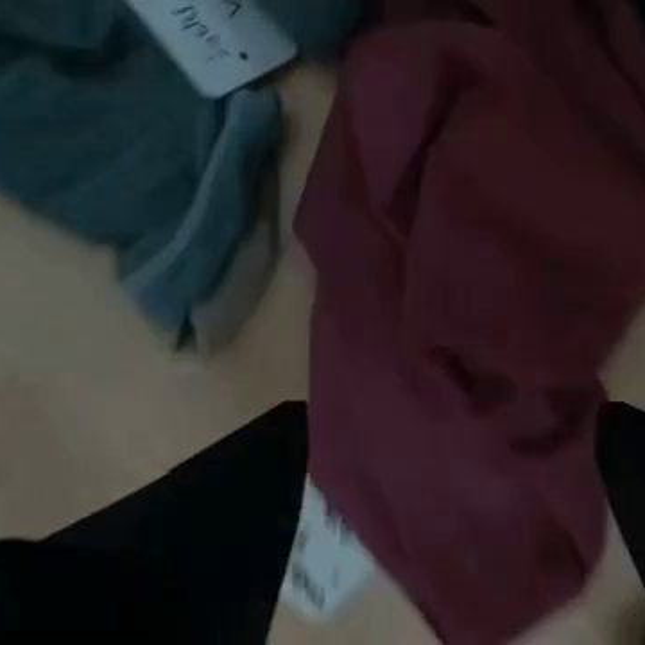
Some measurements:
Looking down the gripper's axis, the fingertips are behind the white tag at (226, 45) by 0.099 meters.
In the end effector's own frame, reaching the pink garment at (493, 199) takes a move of 0.017 meters right, 0.030 meters up and 0.075 meters forward.
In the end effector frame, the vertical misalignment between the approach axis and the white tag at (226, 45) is 0.073 meters up.
